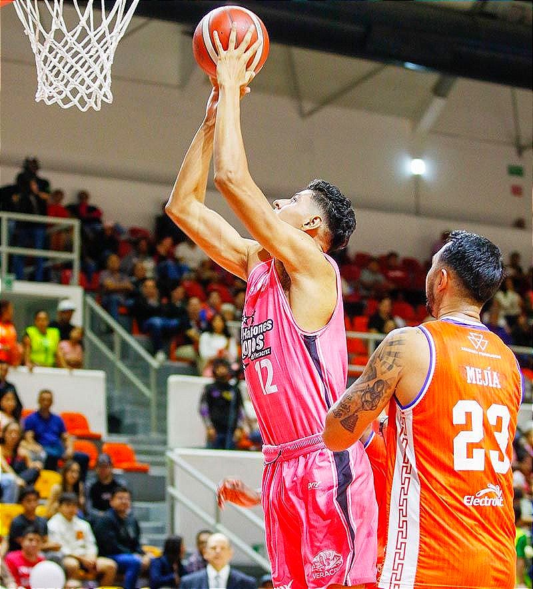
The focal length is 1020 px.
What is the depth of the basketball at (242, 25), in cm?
398.6
